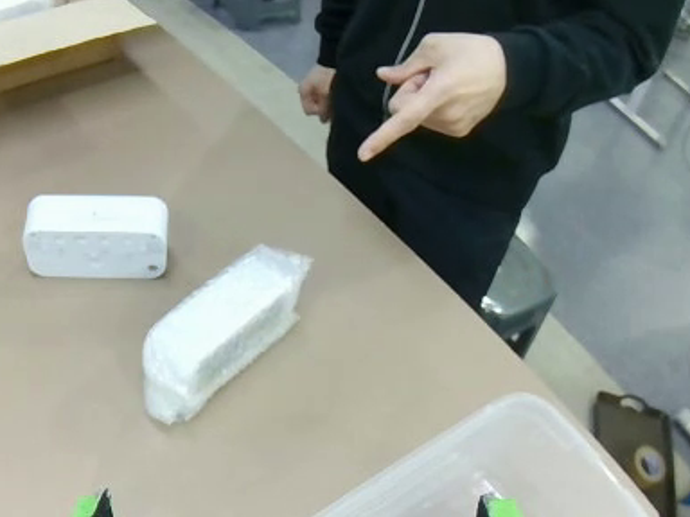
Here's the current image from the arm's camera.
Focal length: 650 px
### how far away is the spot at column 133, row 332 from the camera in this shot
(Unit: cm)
57.4 cm.

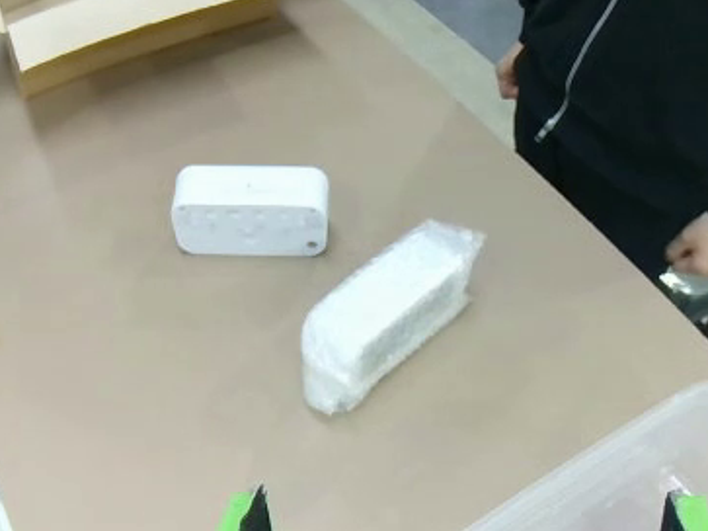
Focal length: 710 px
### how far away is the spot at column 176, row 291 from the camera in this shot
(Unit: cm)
61.7 cm.

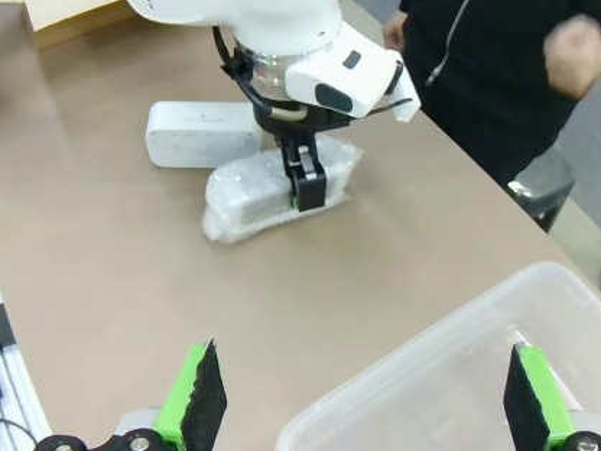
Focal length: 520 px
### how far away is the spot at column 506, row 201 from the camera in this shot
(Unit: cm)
64.0 cm.

